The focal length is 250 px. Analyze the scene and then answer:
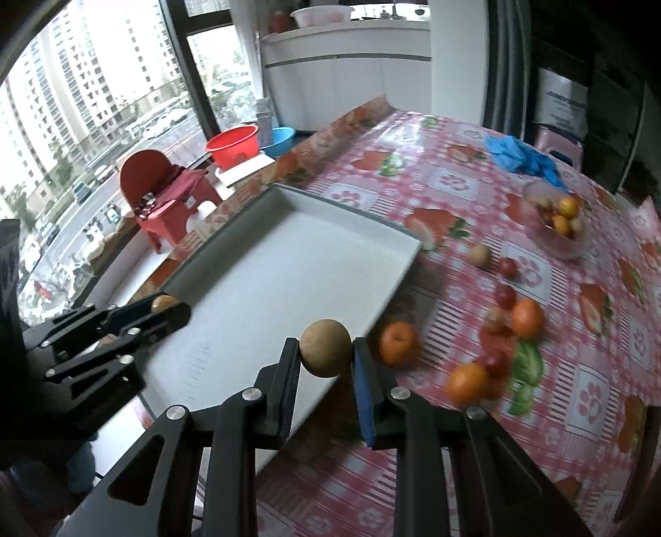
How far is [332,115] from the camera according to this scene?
142.9 cm

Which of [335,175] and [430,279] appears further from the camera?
[335,175]

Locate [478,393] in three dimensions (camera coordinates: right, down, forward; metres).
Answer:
(0.116, 0.084, 0.153)

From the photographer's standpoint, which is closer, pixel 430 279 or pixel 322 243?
pixel 430 279

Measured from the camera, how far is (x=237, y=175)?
118.1cm

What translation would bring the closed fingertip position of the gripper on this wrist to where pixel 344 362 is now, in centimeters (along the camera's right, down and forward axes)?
(0.8, 0.0, -1.7)

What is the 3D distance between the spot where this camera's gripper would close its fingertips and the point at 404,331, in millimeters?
86

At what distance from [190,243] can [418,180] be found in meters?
0.334

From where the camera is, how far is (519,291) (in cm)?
21.7

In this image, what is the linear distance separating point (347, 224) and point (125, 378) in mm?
263

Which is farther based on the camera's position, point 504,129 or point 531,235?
point 504,129

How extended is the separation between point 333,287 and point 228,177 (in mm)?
1197

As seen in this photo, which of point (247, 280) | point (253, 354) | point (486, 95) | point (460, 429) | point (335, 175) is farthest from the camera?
point (486, 95)

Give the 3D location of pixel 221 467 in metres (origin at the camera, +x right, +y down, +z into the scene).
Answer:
(-0.026, 0.046, 0.047)

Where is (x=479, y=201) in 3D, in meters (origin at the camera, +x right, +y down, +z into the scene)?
(0.222, -0.116, 0.302)

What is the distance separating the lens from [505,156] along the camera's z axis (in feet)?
1.106

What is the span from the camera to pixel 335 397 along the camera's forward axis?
19.6 cm

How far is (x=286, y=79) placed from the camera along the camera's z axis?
1295mm

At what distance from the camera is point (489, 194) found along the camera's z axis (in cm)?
30.9

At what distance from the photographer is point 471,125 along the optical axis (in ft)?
1.457

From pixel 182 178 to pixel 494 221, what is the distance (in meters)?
1.264

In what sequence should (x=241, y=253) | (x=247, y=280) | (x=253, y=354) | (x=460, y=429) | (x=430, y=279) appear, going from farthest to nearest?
(x=241, y=253)
(x=247, y=280)
(x=430, y=279)
(x=253, y=354)
(x=460, y=429)

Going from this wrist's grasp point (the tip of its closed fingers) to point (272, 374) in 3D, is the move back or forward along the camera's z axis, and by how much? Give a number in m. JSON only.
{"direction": "back", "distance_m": 0.035}

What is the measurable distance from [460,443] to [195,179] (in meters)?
1.243

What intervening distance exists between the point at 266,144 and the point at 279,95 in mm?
425

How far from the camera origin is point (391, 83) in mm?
1052

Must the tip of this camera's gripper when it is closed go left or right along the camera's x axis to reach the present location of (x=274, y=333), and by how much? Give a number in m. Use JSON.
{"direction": "left", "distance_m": 0.047}
